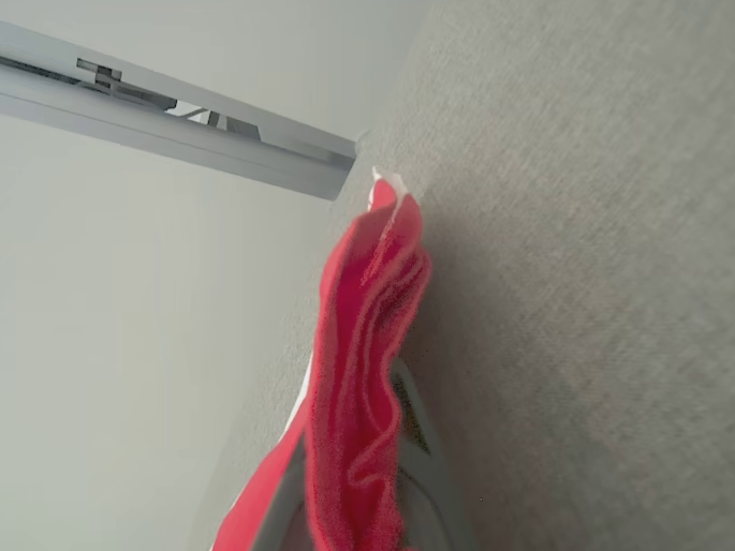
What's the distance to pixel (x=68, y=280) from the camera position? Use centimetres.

around 58.9 cm

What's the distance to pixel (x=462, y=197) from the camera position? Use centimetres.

around 15.6 cm

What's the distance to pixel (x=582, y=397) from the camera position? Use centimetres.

around 10.1 cm

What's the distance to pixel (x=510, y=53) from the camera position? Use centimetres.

around 15.2 cm

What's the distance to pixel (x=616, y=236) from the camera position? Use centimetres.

around 10.3 cm

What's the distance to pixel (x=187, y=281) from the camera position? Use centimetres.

around 63.1 cm

